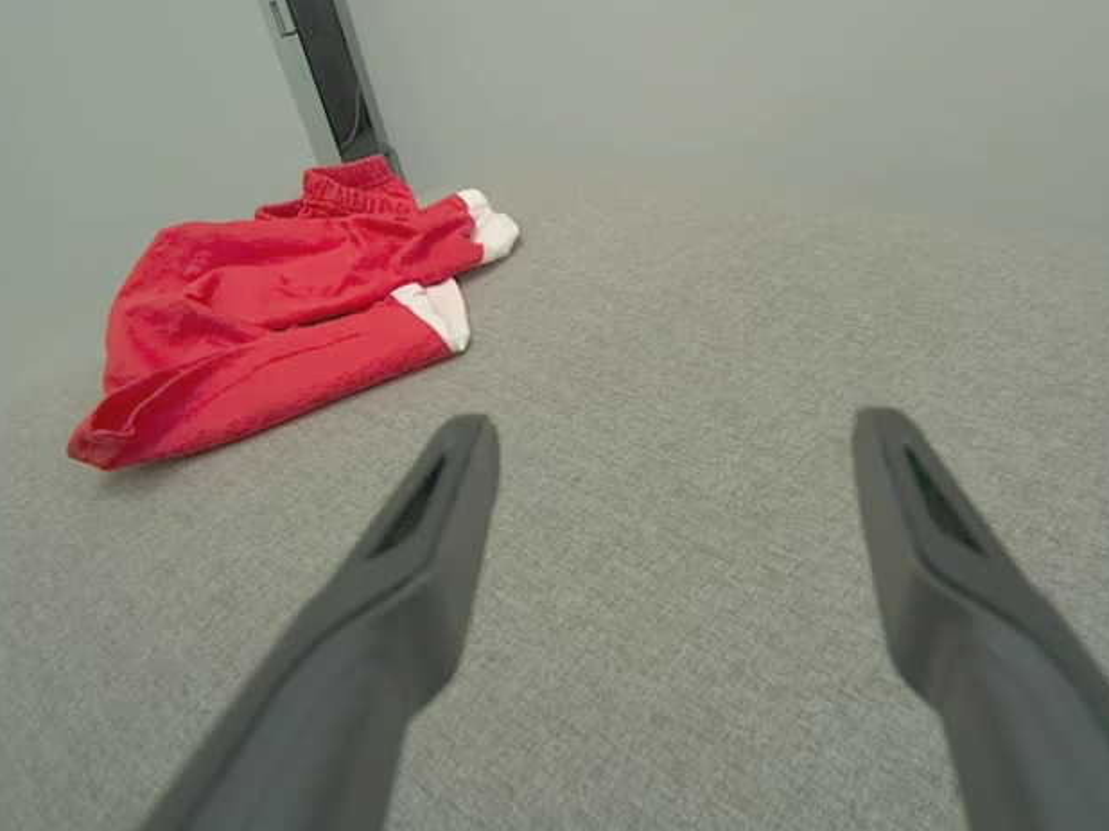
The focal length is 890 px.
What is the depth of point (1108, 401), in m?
0.298
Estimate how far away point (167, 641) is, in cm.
29.3
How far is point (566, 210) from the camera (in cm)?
55.3
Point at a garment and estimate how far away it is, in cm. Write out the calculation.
Position in the image: (288, 306)
Endpoints: (104, 372), (503, 215)
Size in the image = √((503 − 104)² + (372 − 215)²) = 429 px
Physical size ≈ 21.6 cm
Distance from the camera = focal length × physical size / size in the image = 890 × 21.6 / 429 = 44.8 cm
